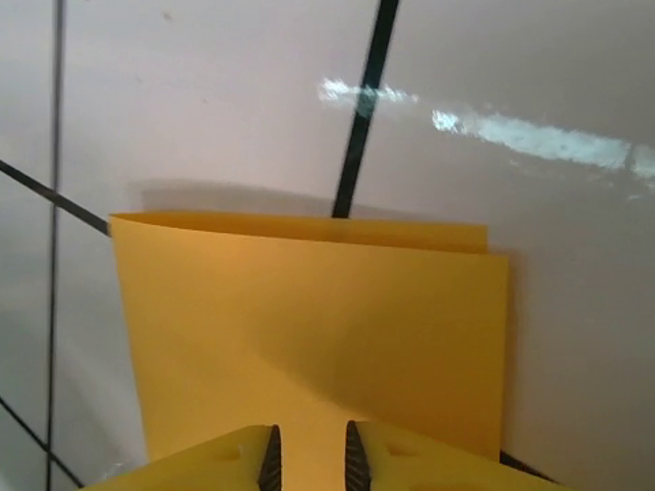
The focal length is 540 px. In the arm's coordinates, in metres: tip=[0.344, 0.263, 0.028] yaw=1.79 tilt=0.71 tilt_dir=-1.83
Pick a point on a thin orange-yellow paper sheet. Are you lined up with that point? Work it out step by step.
Thin orange-yellow paper sheet: pixel (307, 325)
Where the gripper would land if lowered straight down: (354, 423)
Gap right in the image ~ -0.009 m
Gap up in the image ~ 0.018 m
Image right, in the arm's axes = (cos(yaw), sin(yaw)) = (cos(1.79), sin(1.79)) = (-0.217, 0.976)
Image up, in the arm's axes = (-sin(yaw), cos(yaw)) = (-0.976, -0.217)
Move = gap right * image right + gap up * image up = -0.009 * (-0.217, 0.976) + 0.018 * (-0.976, -0.217) = (-0.016, -0.013) m
Goal = tip + move = (0.344, 0.263) + (-0.016, -0.013) = (0.328, 0.250) m
Length of the move = sqrt((-0.016)**2 + (-0.013)**2) = 0.021 m
Lined up (within 0.02 m)? 0.021 >= 0.02, so no
